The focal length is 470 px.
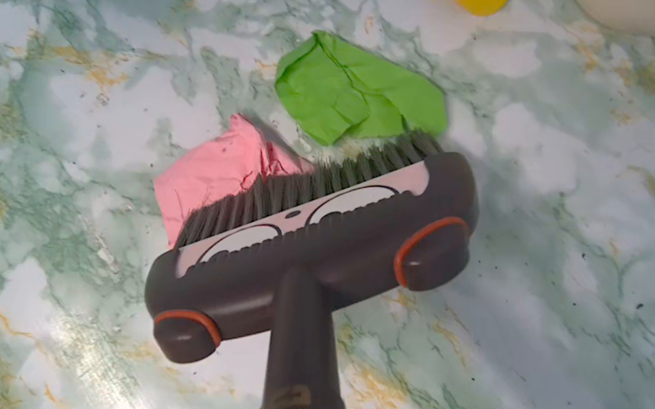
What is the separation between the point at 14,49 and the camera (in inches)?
12.58

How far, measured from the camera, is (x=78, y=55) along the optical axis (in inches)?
12.43

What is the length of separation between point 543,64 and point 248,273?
23.0cm

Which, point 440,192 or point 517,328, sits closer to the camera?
point 440,192

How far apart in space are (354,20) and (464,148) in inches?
4.19

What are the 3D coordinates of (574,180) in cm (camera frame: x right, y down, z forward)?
(13.8, -1.1, 27.9)

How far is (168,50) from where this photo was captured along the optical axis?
31.4 cm

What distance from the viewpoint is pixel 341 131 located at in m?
0.291

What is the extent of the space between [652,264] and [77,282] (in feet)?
1.072

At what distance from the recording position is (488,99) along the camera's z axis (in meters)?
0.294

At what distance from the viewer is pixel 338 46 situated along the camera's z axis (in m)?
0.308

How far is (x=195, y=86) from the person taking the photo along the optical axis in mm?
305

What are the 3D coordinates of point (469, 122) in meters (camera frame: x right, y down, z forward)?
(0.083, -0.045, 0.291)

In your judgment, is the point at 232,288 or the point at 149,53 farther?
the point at 149,53

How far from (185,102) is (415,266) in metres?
0.206

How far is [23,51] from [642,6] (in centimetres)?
38.6

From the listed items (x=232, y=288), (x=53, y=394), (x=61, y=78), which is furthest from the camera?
(x=61, y=78)

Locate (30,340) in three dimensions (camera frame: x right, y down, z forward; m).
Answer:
(-0.179, 0.077, 0.261)

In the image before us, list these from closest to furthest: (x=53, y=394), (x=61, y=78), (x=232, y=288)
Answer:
(x=232, y=288) < (x=53, y=394) < (x=61, y=78)

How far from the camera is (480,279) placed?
0.264 metres

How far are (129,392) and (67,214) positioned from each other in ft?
0.371

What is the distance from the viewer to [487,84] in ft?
0.975

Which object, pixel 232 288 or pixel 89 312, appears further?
pixel 89 312
